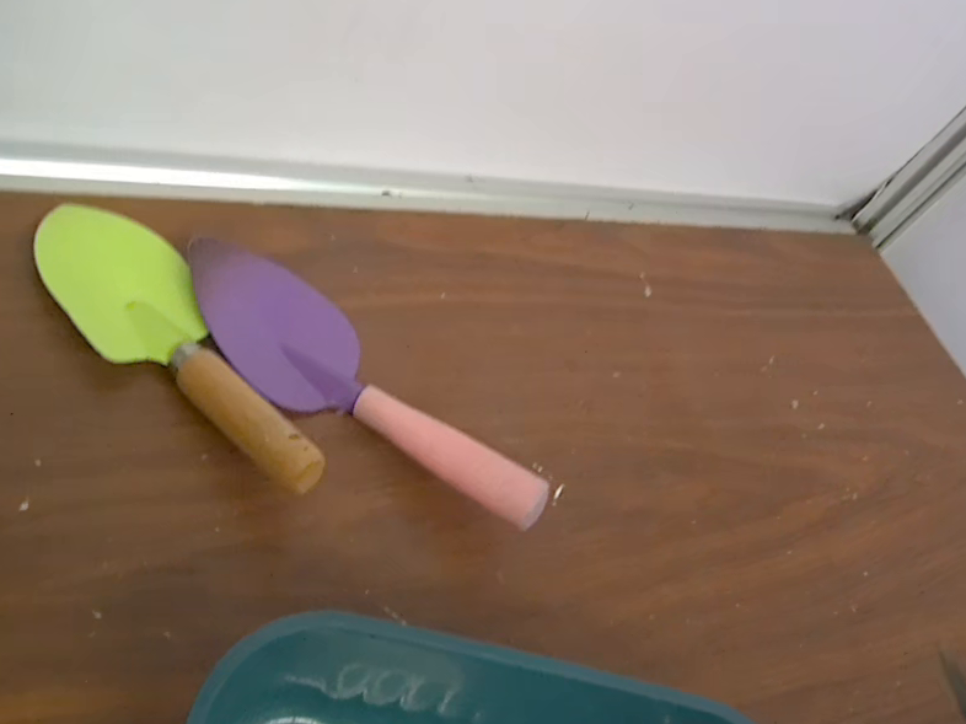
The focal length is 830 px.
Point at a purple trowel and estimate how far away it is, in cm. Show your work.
Position in the image: (288, 339)
Edge pixels: (187, 256), (490, 510)
Span in pixels = √((490 − 187)² + (510 − 256)²) = 395 px
Physical span ≈ 19.3 cm
Depth = focal length × physical span ÷ span in pixels = 830 × 19.3 ÷ 395 = 40.6 cm
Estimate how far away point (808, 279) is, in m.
0.67
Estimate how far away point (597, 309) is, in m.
0.55
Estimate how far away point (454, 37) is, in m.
0.47
